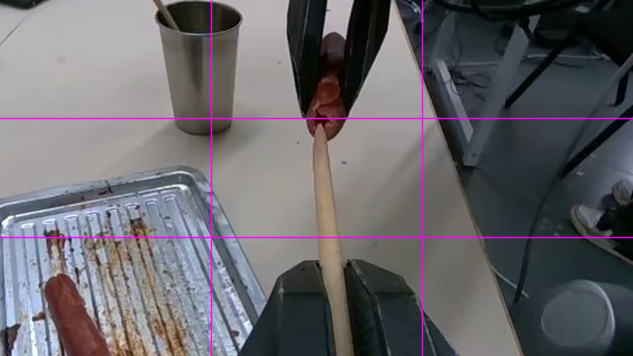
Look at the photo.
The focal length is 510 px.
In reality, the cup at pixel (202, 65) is 5.2 cm wide.
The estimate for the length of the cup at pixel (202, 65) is 10.1 cm.
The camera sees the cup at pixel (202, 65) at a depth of 38.4 cm.
